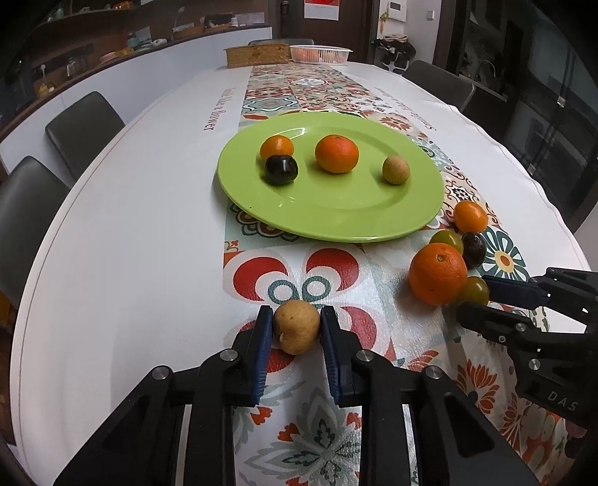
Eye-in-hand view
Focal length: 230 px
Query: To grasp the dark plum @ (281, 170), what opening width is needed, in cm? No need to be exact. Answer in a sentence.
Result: The dark plum @ (281, 170) is approximately 3cm in width.
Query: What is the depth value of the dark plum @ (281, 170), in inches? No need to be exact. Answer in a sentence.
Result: Measured from the camera, the dark plum @ (281, 170) is 7in away.
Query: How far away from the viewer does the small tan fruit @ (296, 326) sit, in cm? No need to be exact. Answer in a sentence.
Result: The distance from the camera to the small tan fruit @ (296, 326) is 10cm.
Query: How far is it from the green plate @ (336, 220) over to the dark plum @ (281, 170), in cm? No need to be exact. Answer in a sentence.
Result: Measured in 3D, the distance from the green plate @ (336, 220) to the dark plum @ (281, 170) is 6cm.
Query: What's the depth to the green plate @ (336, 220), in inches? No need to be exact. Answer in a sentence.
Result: From where the picture was taken, the green plate @ (336, 220) is about 6in away.
